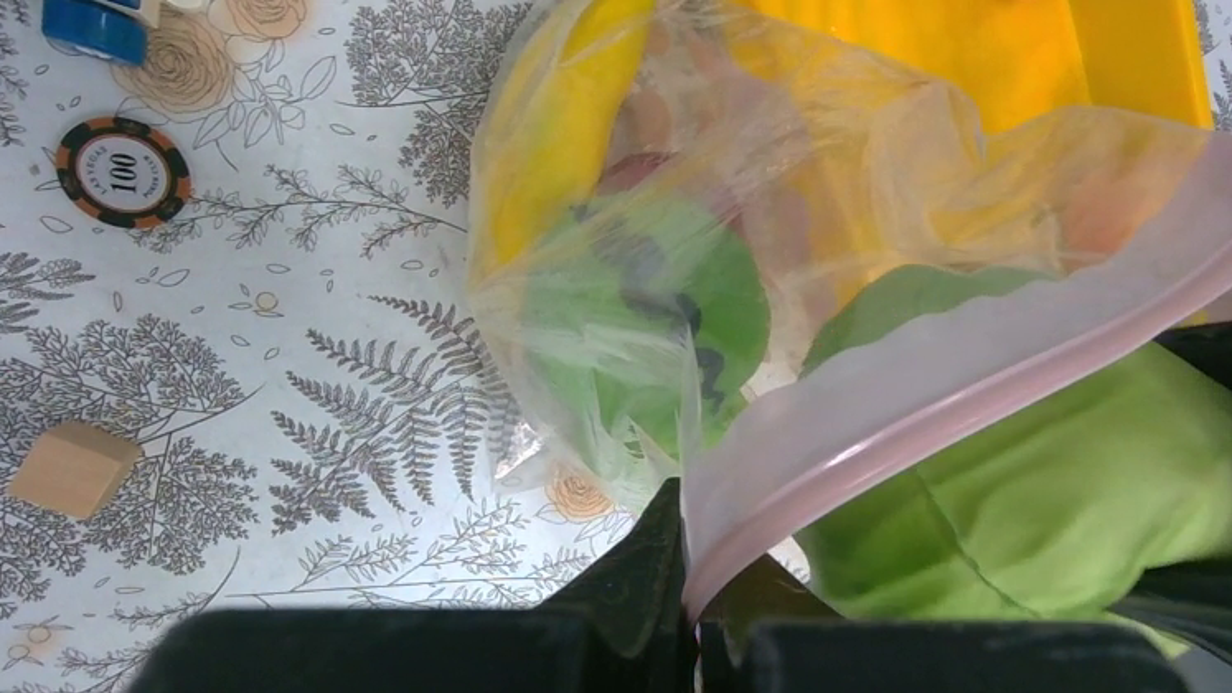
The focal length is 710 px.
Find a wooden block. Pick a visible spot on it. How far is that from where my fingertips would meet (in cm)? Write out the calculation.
Where the fingertips would meet: at (692, 493), depth ≈ 14.9 cm
Wooden block: at (71, 472), depth ≈ 25.2 cm
Forward = object depth - fingertip depth = 25.2 - 14.9 = 10.3 cm
Right of the fingertips ≈ -22.5 cm
Down from the fingertips ≈ 0.6 cm
Distance = √(forward² + right² + down²) = √(10.3² + (-22.5)² + 0.6²) = 24.8 cm
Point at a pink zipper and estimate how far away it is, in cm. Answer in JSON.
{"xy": [1021, 357], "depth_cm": 10.5}
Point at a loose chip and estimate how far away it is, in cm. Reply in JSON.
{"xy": [122, 167], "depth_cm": 26.0}
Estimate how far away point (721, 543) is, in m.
0.103
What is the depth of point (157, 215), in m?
0.267
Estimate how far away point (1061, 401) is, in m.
0.117
